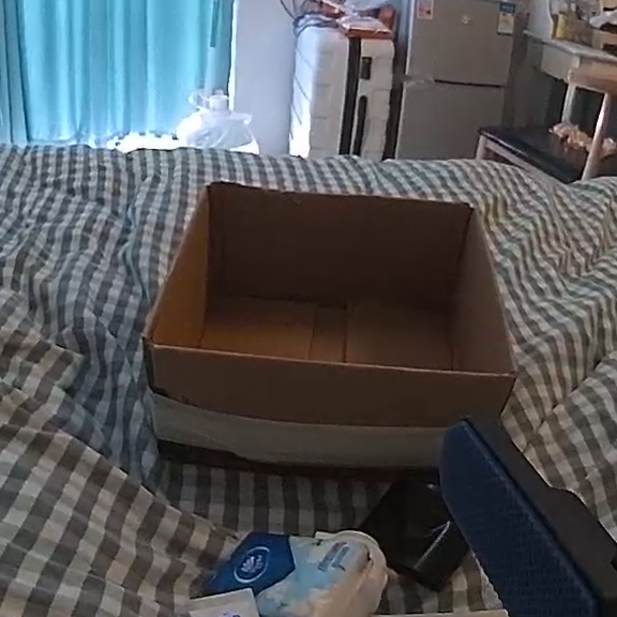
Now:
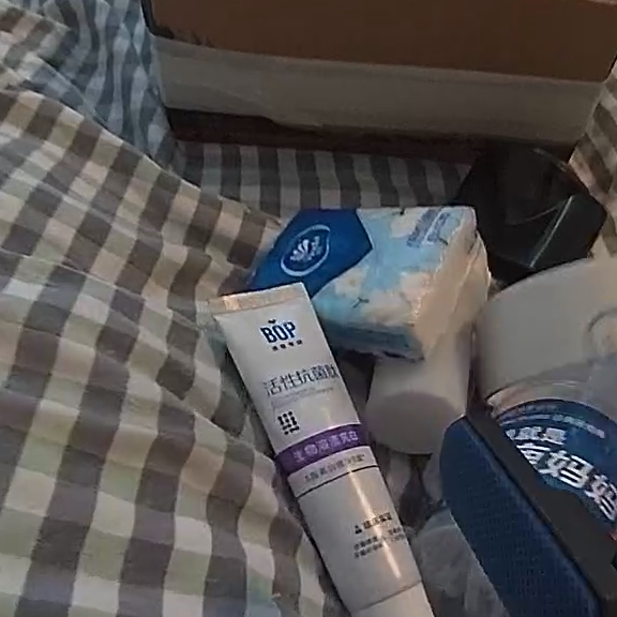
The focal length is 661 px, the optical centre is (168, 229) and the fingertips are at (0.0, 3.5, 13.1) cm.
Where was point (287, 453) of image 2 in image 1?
out of view
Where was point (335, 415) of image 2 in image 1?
out of view
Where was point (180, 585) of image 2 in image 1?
out of view
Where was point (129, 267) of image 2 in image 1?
[130, 572]
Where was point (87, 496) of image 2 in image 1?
out of view
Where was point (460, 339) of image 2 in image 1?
out of view
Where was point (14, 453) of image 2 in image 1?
out of view
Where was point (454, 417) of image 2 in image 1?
out of view
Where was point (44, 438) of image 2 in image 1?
out of view
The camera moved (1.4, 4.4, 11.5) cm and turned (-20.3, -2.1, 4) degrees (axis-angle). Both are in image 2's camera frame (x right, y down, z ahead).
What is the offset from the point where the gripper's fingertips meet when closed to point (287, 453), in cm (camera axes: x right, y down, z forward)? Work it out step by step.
Match in image 1: out of view, so can't triangulate
Estimated depth ≈ 16.9 cm
Right of the camera ≈ 3.2 cm
Down from the camera ≈ 6.0 cm
From the fingertips = (right, down, depth) − fingertips = (3.2, 6.0, 16.9) − (0.0, 3.5, 13.1) = (3.2, 2.5, 3.8) cm
Between the fingers? no
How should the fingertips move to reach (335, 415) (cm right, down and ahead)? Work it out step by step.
Match in image 1: out of view, so can't triangulate
Estimated depth ≈ 17.3 cm
Right of the camera ≈ 4.6 cm
Down from the camera ≈ 5.1 cm
From the fingertips = (right, down, depth) − fingertips = (4.6, 5.1, 17.3) − (0.0, 3.5, 13.1) = (4.6, 1.6, 4.2) cm
Between the fingers? no
